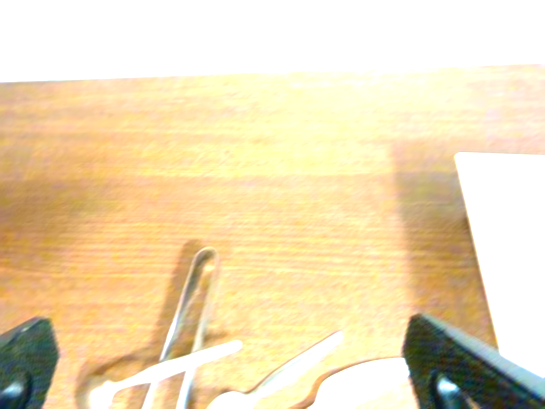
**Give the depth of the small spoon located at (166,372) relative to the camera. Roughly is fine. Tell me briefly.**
28 cm from the camera.

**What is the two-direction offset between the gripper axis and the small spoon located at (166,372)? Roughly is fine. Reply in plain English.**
5 cm to the left and 16 cm down to line up with the small spoon located at (166,372).

